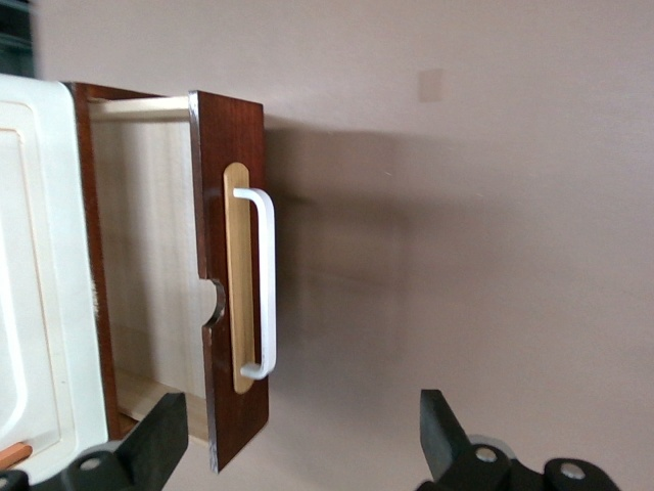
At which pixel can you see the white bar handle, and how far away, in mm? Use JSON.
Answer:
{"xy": [263, 282], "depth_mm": 317}

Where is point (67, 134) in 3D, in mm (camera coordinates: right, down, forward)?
(-212, -94, 318)

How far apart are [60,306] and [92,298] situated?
0.026 m

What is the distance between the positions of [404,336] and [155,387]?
0.289 meters

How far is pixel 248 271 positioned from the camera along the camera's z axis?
0.326 metres

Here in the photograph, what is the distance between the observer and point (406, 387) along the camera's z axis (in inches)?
17.80

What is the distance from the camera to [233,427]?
0.348 meters

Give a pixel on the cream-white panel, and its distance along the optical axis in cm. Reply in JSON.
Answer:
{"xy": [32, 266], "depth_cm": 31.4}

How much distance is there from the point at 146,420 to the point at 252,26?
450 millimetres

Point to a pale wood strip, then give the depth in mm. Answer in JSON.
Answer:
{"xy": [238, 276], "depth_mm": 317}

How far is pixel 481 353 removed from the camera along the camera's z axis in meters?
0.401

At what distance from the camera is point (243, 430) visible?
14.17 inches

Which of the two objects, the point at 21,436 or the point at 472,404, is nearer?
the point at 21,436

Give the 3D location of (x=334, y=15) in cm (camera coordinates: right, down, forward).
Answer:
(0.5, -23.9, 40.0)

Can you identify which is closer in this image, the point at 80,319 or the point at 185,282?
the point at 80,319

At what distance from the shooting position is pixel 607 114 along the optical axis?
310mm

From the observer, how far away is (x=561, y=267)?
349 millimetres

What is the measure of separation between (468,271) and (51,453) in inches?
16.39

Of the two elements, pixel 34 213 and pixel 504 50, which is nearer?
pixel 34 213

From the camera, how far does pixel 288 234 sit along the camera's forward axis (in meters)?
0.487
